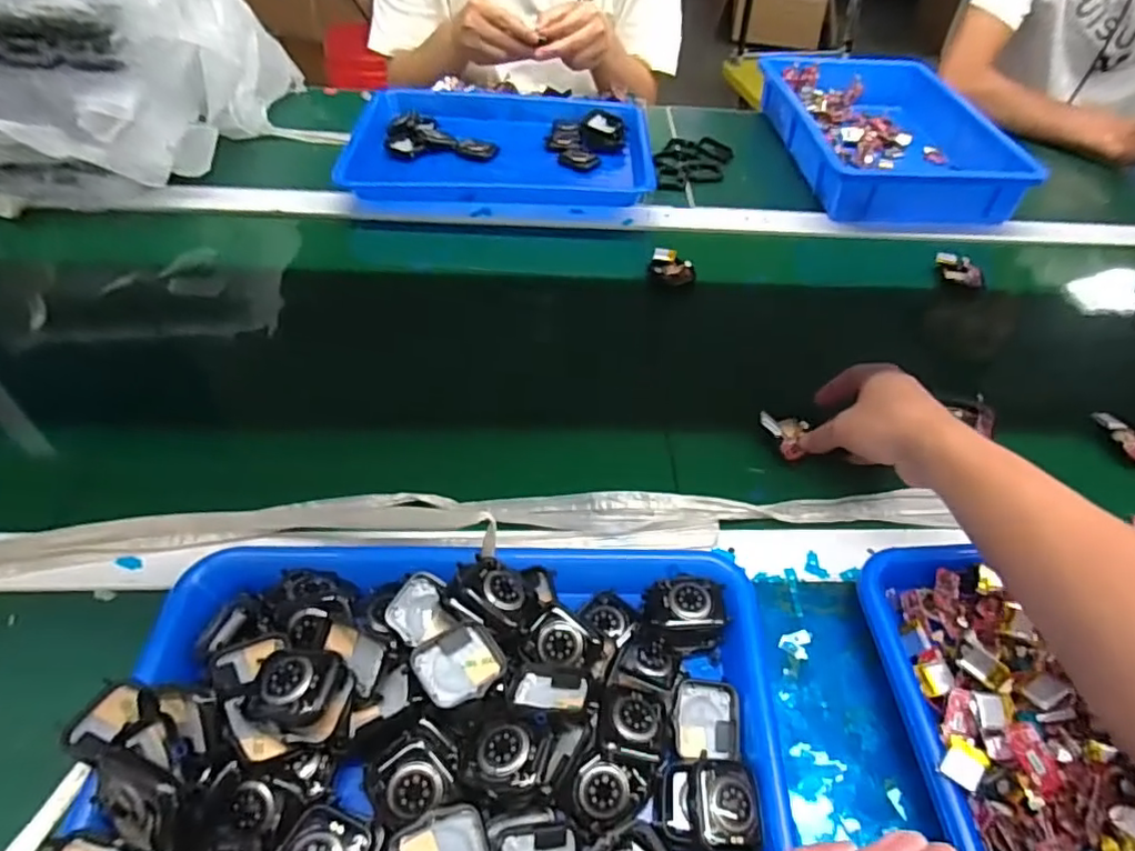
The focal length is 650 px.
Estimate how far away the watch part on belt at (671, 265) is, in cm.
65.3
